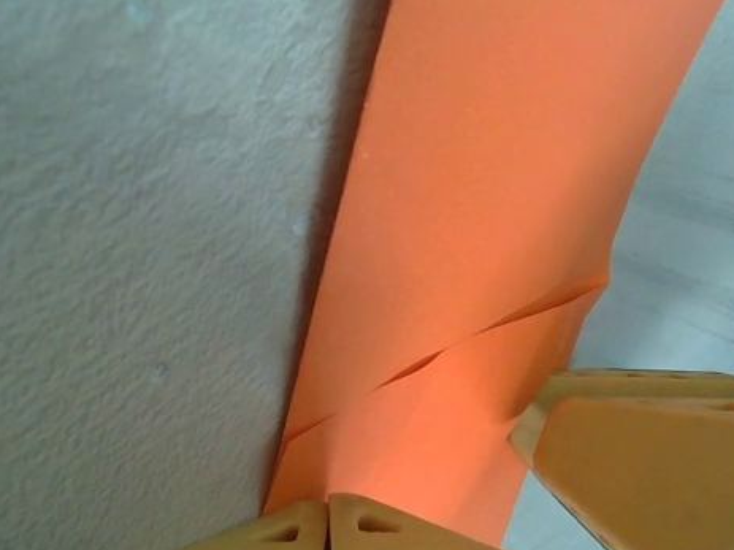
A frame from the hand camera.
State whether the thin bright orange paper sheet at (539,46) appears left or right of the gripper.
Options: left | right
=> right
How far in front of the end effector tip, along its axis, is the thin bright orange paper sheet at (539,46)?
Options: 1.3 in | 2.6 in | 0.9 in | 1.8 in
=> 0.9 in
